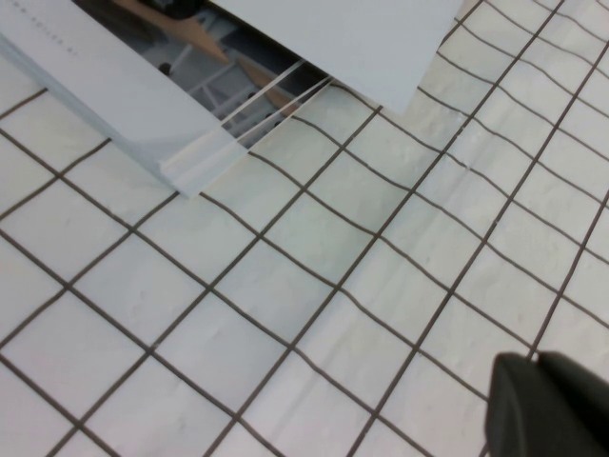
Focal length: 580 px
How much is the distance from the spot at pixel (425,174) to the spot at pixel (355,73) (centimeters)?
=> ~7.2 centimetres
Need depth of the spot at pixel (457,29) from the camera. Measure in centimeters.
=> ~42.4 centimetres
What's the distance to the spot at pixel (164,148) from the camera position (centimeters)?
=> ~30.6 centimetres
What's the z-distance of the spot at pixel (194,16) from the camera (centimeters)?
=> ~35.4 centimetres
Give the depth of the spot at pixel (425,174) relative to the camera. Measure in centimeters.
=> ~34.5 centimetres
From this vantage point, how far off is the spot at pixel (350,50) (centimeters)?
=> ~34.3 centimetres
